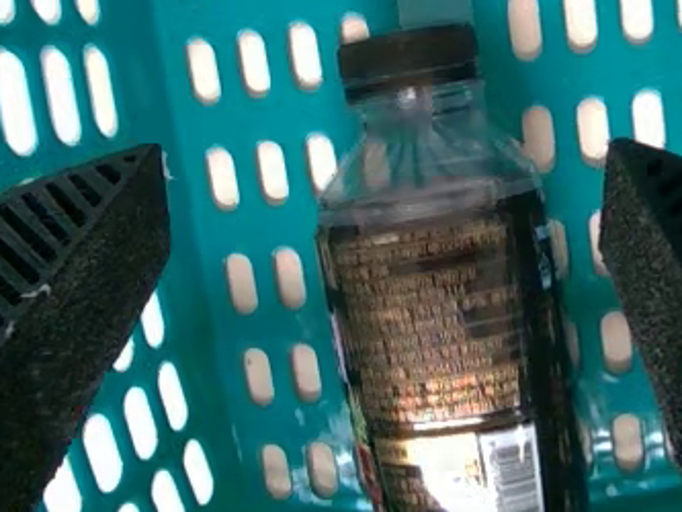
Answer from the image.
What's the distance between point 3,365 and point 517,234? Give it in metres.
about 0.137m

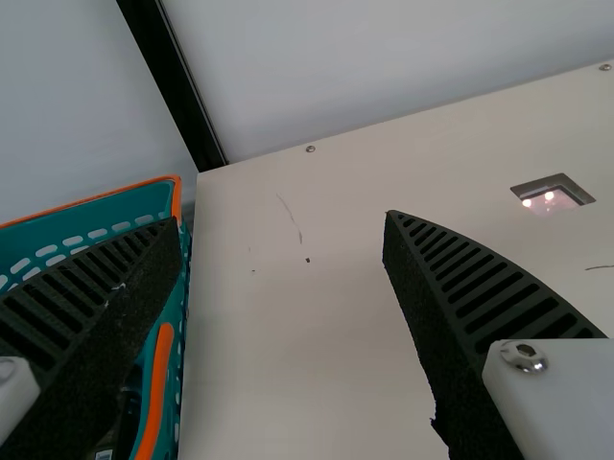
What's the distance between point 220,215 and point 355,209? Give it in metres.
about 0.168m

